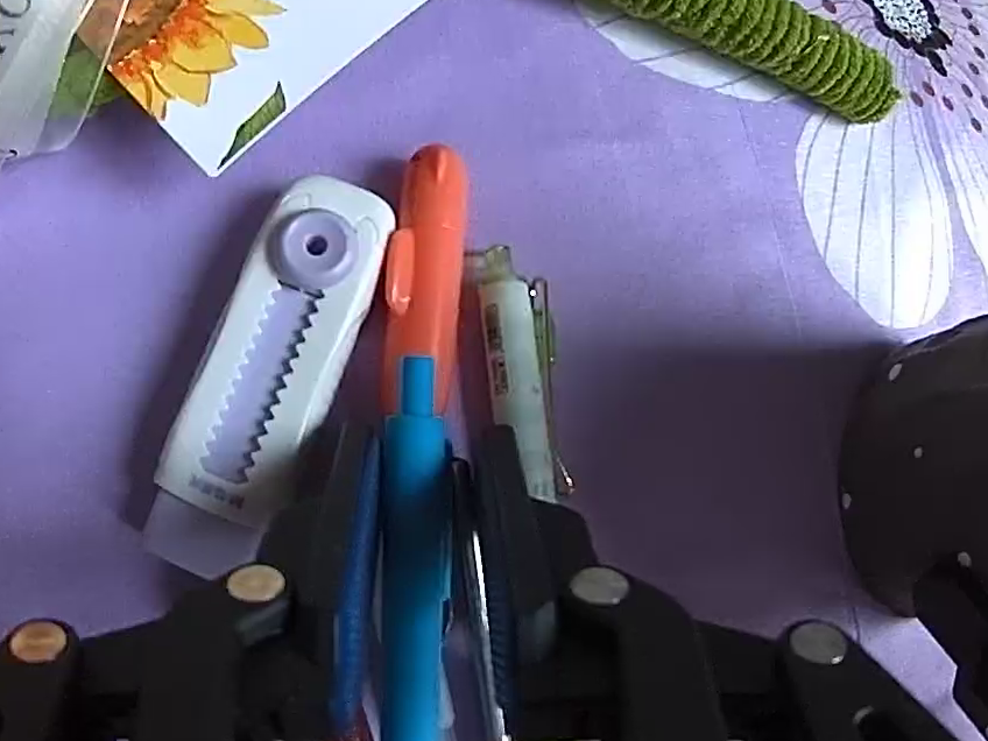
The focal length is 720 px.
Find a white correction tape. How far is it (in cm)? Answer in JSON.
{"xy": [266, 369], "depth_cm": 12.2}
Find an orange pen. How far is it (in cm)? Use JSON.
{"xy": [429, 254], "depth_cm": 13.5}
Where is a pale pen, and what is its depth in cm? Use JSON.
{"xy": [514, 348], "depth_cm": 13.5}
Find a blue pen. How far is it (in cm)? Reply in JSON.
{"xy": [411, 672], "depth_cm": 10.2}
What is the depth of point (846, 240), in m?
0.166
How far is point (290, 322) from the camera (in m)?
0.126
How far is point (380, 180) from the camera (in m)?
0.151
